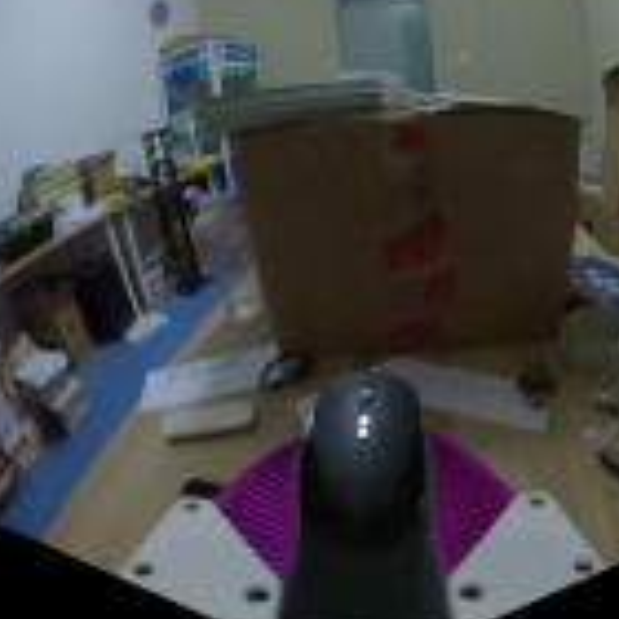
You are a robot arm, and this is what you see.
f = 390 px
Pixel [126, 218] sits 2.3 m from the camera.
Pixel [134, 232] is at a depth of 2.7 m.
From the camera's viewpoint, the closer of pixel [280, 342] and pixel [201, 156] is pixel [280, 342].
